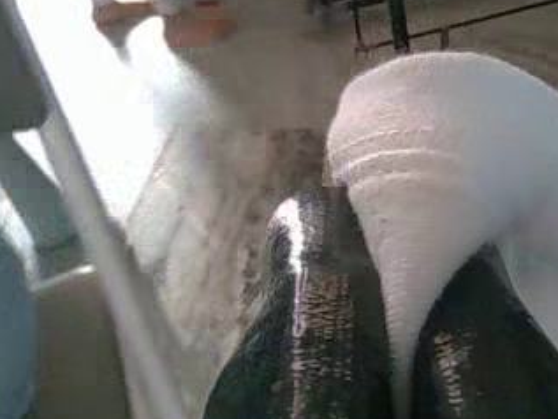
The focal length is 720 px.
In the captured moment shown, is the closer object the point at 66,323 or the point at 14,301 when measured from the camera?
the point at 14,301

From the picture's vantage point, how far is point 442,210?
0.229ft

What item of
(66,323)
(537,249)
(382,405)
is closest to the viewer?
(382,405)

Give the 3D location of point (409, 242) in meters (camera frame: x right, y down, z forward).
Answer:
(0.013, 0.003, 0.068)

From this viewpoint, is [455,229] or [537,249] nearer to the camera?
[455,229]

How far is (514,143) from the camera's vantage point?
83mm

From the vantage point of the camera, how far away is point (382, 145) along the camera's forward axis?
78 mm

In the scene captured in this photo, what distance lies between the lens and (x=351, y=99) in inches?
3.81

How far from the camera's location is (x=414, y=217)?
7.0cm

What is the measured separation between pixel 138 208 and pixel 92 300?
632mm

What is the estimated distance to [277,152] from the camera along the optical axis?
1219 mm

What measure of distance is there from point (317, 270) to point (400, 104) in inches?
1.08

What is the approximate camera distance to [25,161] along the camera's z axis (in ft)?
3.446

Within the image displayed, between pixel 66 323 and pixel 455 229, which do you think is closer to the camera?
pixel 455 229

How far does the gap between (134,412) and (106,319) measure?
0.274 ft

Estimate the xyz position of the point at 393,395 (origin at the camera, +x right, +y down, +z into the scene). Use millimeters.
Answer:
(10, 16, 61)

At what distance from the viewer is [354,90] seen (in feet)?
0.324

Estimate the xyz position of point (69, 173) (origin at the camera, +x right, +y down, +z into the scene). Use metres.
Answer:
(-0.126, -0.022, 0.443)

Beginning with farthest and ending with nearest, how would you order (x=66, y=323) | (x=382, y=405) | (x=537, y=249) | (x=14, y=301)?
(x=66, y=323), (x=14, y=301), (x=537, y=249), (x=382, y=405)

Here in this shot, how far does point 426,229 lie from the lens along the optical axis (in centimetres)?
6.9

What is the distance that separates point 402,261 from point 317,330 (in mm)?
11

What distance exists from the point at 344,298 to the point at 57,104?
0.397 metres

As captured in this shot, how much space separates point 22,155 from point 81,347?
1.964 ft
